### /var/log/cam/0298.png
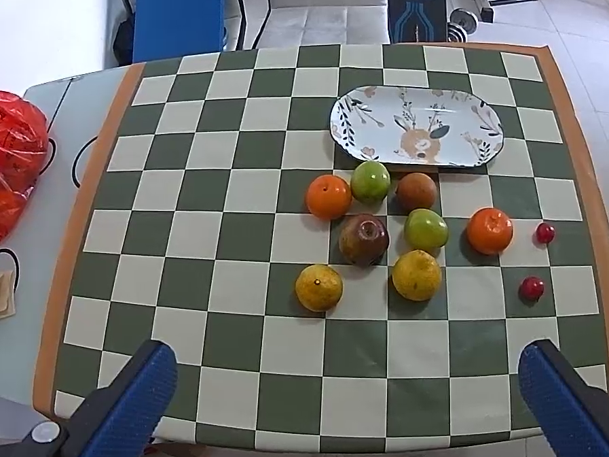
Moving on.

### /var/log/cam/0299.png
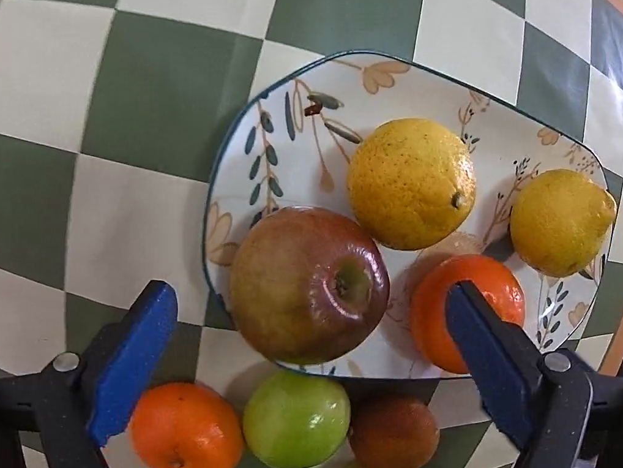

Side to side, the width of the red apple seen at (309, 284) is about 6.5 centimetres.
